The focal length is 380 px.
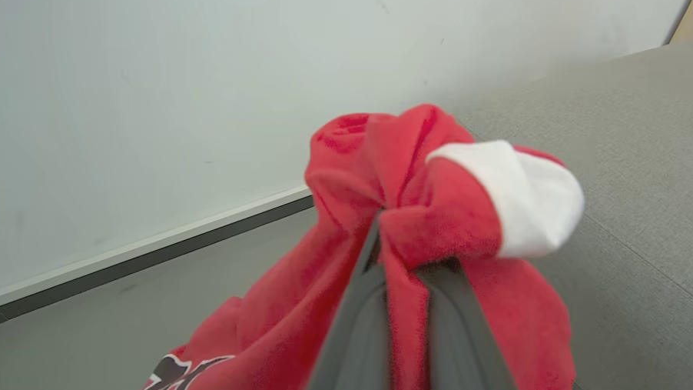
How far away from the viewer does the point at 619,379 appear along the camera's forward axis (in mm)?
437

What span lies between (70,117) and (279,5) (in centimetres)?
34.0

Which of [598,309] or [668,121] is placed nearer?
[598,309]

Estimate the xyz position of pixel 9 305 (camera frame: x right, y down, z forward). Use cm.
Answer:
(-56.8, 18.7, 69.8)

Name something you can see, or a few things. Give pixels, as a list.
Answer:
- cloth [445, 214]

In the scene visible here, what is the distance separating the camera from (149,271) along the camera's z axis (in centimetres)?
79.0

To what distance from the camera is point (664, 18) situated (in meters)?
1.254

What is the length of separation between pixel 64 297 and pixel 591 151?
92.7cm

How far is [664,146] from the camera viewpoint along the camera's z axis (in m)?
0.492

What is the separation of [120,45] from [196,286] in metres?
0.439

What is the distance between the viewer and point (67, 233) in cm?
67.7

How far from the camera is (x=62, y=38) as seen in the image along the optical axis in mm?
508

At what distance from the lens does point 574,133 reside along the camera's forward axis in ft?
1.733

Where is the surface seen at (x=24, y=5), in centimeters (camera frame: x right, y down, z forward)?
(-37.7, -22.3, 47.0)

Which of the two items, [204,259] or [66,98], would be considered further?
[204,259]

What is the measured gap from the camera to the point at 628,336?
16.14 inches

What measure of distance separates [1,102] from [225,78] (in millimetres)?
281

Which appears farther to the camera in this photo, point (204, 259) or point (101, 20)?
point (204, 259)
